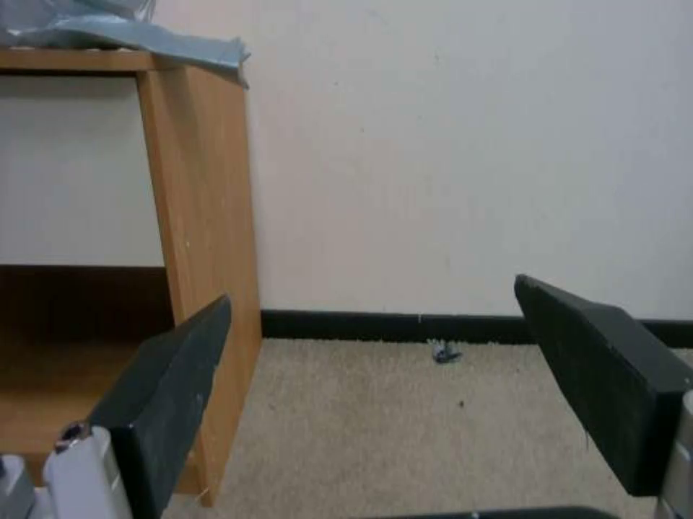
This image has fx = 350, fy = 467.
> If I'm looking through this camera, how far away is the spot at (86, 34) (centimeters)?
33.5 cm.
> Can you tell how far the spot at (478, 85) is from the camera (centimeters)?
64.9 cm.
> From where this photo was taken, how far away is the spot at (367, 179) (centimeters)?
70.9 cm.
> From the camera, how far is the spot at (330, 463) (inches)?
21.9 in.
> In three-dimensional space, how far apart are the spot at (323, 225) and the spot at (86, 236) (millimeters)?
429 mm.
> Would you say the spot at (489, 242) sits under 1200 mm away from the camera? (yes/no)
Yes.
